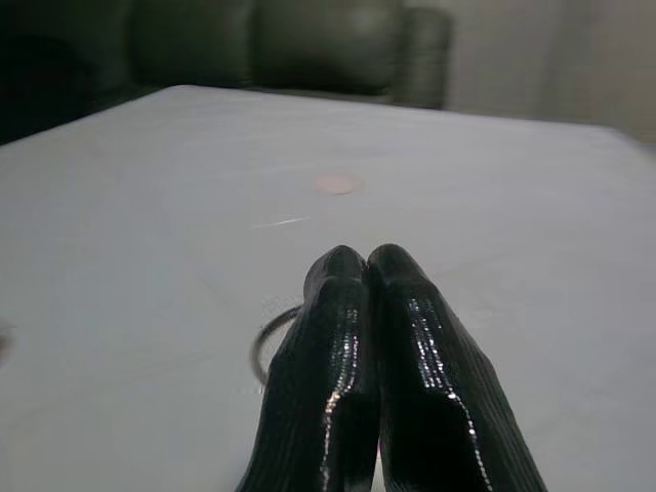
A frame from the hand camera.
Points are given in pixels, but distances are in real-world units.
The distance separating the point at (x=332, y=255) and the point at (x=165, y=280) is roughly nineteen centimetres.
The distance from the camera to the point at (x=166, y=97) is ninety-three centimetres.
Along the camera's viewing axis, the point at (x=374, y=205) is thirty-six centimetres out.
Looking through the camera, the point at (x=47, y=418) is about seventeen centimetres away.
